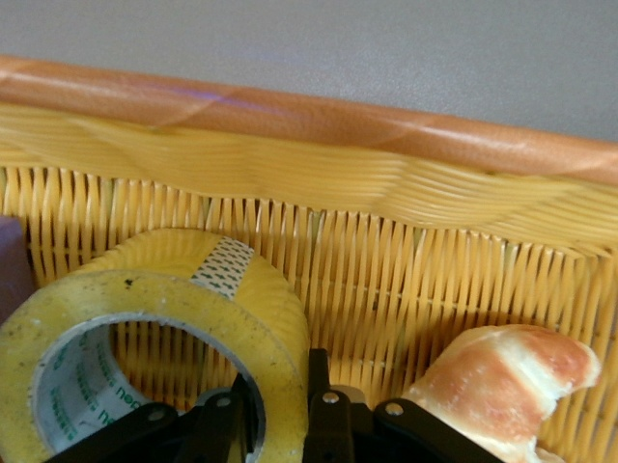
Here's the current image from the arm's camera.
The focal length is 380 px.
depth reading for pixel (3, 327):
10.5 centimeters
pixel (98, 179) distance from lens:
15.6 centimeters
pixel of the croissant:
(511, 375)
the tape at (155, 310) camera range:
10.3 centimeters
